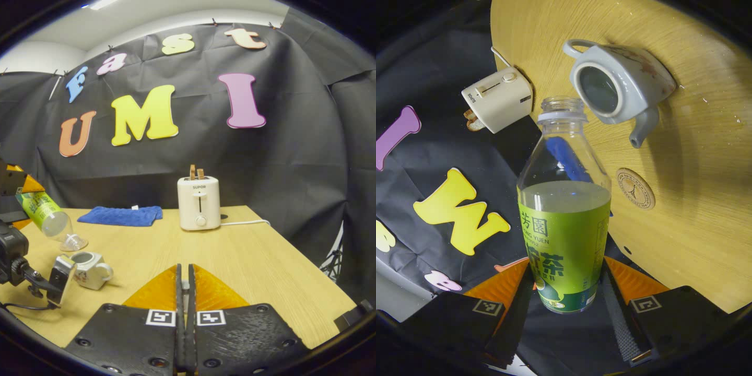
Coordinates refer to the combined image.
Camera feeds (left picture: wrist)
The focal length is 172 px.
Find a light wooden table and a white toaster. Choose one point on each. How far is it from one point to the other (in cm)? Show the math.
Light wooden table: pixel (248, 261), depth ≈ 31.3 cm
White toaster: pixel (198, 202), depth ≈ 49.7 cm
Offset in the image plane ≈ 16.1 cm
Depth offset = 49.7 - 31.3 = 18.4 cm
Distance = √(offset in the image plane² + depth offset²) = √(16.1² + 18.4²) = 24.4 cm
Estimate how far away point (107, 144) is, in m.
0.82
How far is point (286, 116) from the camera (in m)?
0.55
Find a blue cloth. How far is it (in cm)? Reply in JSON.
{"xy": [120, 215], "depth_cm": 67.5}
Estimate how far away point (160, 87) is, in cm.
67.2
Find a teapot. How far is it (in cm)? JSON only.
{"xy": [90, 269], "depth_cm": 21.4}
